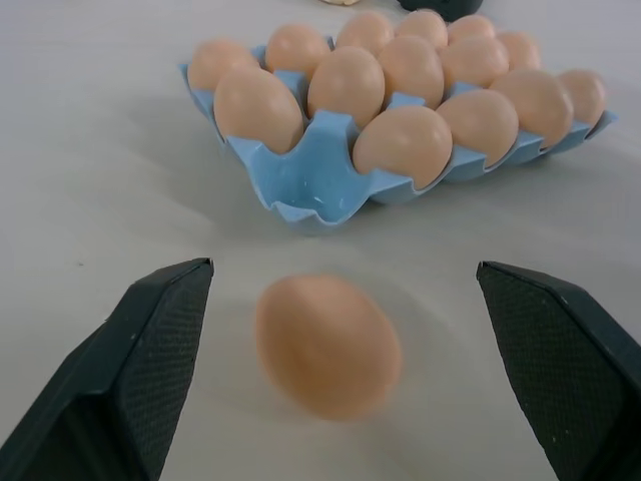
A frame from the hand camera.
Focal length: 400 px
the loose egg width, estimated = 4.7 cm
depth of the loose egg = 11.1 cm
